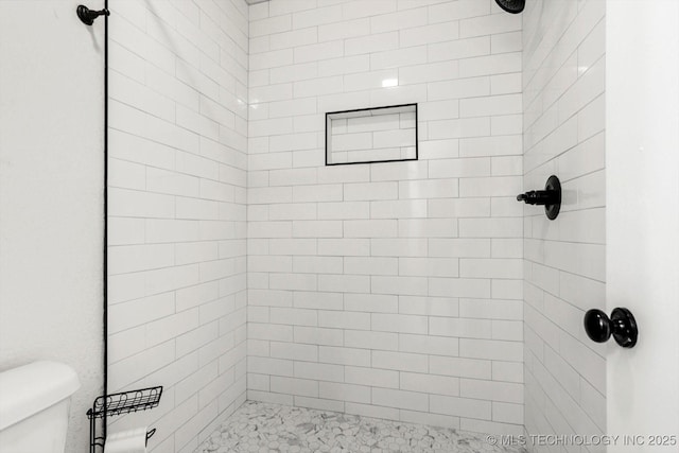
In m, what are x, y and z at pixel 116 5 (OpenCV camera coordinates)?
(-0.81, -0.80, 1.31)

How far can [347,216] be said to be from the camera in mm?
2008

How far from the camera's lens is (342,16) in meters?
2.04

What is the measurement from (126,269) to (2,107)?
2.03 ft

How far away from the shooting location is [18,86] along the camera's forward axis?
98 cm

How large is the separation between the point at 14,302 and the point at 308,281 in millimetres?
1309

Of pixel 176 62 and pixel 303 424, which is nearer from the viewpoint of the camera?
pixel 176 62

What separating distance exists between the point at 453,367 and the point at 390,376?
332mm

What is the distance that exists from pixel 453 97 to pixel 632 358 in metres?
1.53

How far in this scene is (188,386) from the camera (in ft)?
5.42

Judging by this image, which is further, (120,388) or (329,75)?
(329,75)

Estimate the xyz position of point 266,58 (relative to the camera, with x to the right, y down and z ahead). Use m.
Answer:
(-0.44, -1.01, 2.16)

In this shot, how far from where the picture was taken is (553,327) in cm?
135

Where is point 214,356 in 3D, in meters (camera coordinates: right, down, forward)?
(-0.64, 0.67, 1.85)

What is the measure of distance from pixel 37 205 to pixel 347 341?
4.95ft

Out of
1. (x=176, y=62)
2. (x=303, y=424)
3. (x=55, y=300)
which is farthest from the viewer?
(x=303, y=424)

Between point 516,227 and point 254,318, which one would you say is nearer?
point 516,227

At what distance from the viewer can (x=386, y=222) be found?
1.95 meters

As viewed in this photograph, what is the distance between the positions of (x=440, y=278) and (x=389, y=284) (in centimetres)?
27

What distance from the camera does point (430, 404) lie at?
189cm

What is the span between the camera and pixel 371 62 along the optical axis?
1988mm

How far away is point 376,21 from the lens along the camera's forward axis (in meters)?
1.98

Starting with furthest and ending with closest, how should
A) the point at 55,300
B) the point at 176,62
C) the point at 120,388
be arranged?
the point at 176,62
the point at 120,388
the point at 55,300
